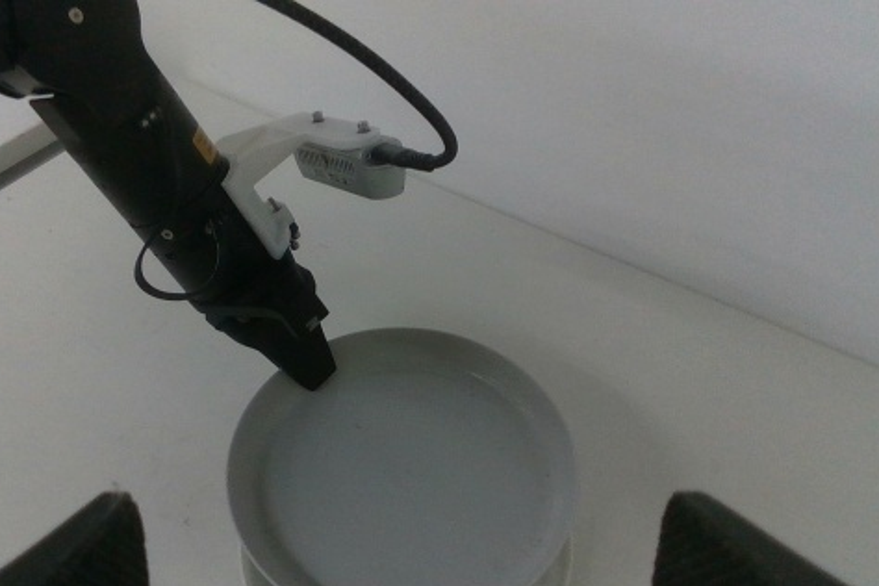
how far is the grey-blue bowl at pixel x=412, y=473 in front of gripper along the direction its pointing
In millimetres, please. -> 349 mm from the fingertips.
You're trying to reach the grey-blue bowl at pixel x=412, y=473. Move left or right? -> Right for the grey-blue bowl at pixel x=412, y=473.
